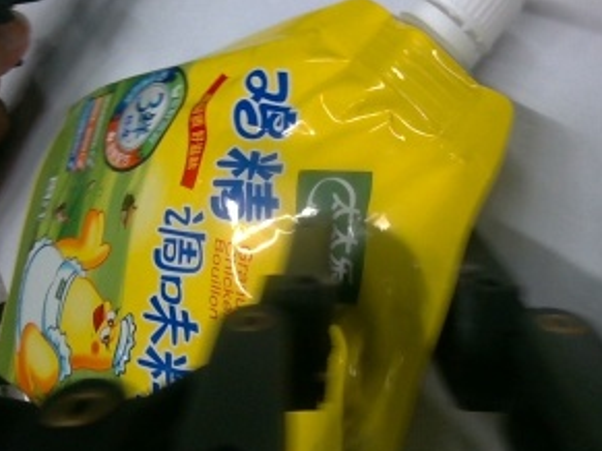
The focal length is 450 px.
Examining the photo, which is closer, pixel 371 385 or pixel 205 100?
pixel 371 385

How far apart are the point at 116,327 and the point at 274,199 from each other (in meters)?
0.071

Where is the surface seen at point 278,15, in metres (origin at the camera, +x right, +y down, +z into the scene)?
(-0.008, -0.081, 0.176)

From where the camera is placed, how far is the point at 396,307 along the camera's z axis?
88 millimetres

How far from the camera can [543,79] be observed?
0.364 ft

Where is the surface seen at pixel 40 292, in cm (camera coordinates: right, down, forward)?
(-9.2, 2.4, 16.5)

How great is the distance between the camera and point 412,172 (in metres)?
0.092

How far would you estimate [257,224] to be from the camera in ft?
0.360

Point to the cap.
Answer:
(466, 9)

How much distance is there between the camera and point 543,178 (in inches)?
4.21

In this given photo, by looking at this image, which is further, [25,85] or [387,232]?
[25,85]

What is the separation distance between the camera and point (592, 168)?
99mm

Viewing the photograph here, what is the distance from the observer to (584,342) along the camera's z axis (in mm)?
63

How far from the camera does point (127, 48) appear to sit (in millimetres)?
234

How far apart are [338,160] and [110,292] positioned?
90mm

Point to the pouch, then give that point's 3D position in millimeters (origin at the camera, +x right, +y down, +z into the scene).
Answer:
(238,191), at (-15, -9, 115)

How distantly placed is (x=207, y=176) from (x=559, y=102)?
9.1 cm

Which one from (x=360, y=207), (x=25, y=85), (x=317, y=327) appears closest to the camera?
(x=317, y=327)
